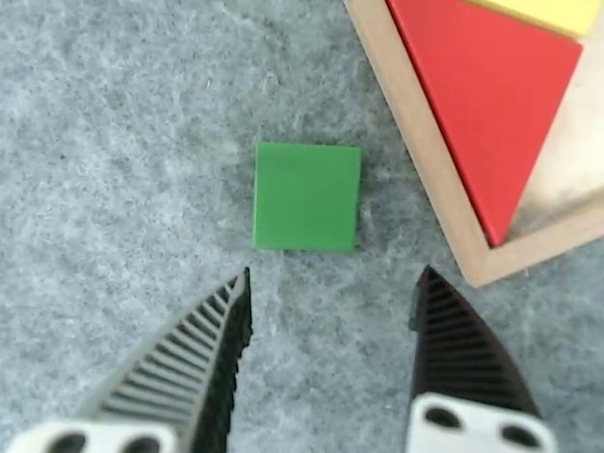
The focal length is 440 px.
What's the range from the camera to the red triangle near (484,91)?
The camera is 13.1 centimeters from the red triangle near (484,91).
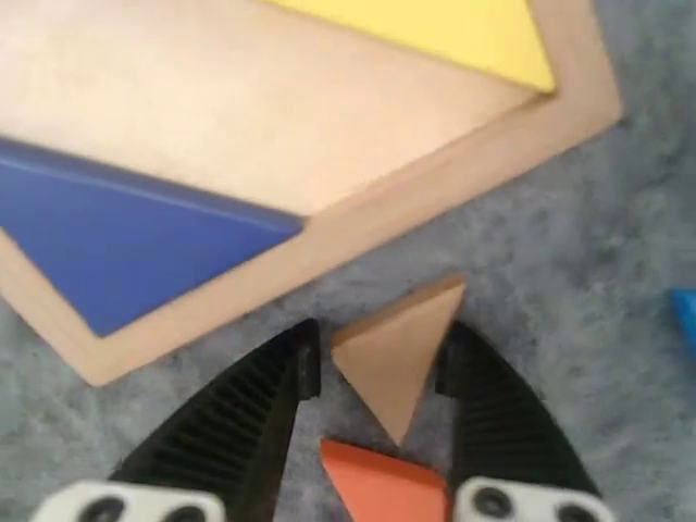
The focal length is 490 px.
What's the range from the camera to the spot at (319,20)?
The camera is 8.9 centimeters from the spot at (319,20).
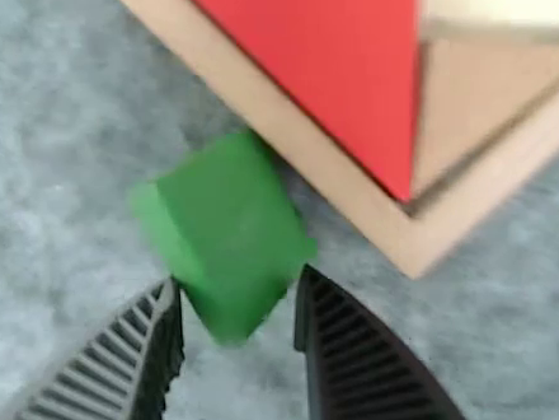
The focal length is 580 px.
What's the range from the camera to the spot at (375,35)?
The camera is 11.2 centimeters from the spot at (375,35).
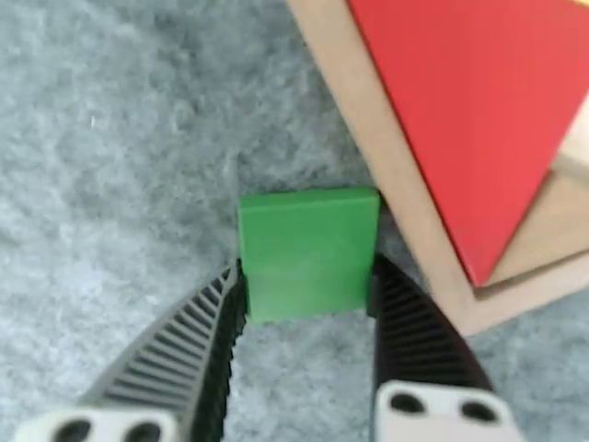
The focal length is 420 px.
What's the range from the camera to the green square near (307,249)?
The camera is 10.5 centimeters from the green square near (307,249).
